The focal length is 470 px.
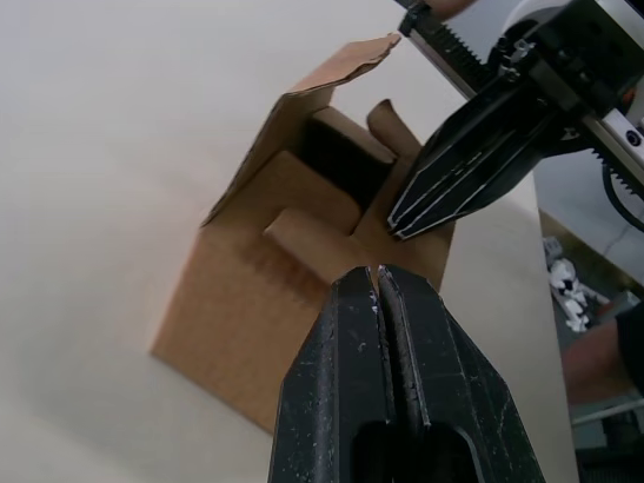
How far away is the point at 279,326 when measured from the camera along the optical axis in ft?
0.464

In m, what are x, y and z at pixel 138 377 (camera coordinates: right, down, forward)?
(-0.056, 0.041, 0.142)

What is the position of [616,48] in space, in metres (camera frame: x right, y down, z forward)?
(0.098, -0.064, 0.151)

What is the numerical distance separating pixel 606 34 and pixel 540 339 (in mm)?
185

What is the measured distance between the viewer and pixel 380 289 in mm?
85

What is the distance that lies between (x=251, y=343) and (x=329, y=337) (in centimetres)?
7.8

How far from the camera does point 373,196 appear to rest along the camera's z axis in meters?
0.168

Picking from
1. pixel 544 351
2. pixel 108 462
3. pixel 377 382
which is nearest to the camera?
pixel 377 382

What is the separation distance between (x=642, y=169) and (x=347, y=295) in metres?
0.129

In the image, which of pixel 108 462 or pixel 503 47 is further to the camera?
pixel 503 47

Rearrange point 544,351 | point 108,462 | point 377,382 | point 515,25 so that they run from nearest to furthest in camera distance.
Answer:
point 377,382
point 108,462
point 515,25
point 544,351

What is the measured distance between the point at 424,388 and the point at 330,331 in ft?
0.056

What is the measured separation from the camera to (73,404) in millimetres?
131

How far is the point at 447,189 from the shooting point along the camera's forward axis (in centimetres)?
15.0

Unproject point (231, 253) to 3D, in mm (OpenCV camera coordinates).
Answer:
(-27, 4, 140)

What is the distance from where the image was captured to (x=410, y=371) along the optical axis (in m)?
0.062

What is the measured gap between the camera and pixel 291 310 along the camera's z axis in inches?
5.56

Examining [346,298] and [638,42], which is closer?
[346,298]

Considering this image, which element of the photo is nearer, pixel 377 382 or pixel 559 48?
pixel 377 382

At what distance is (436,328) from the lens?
6.8 centimetres

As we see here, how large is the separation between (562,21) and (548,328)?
0.202 m

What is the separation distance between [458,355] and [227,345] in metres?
0.093

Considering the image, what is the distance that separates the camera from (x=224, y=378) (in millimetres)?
145
